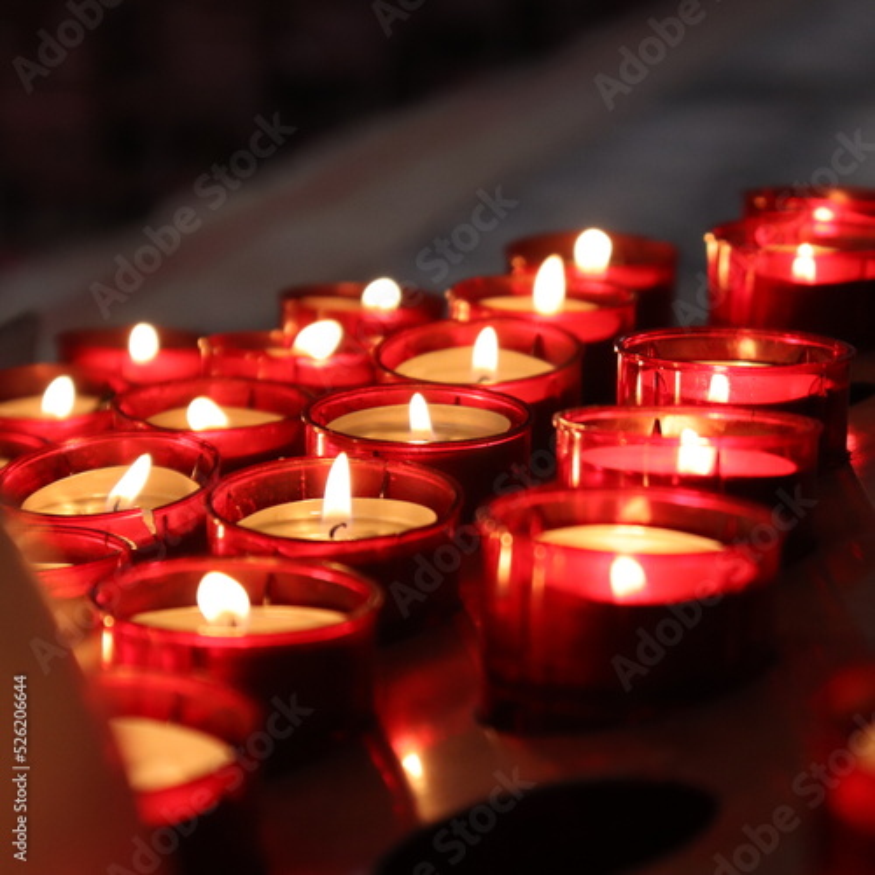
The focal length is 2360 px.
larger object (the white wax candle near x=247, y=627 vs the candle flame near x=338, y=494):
white wax candle
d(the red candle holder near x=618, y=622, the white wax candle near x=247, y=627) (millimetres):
65
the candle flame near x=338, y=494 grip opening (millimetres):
5
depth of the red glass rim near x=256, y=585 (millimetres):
424
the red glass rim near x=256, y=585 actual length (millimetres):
51
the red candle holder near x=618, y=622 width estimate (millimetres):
53
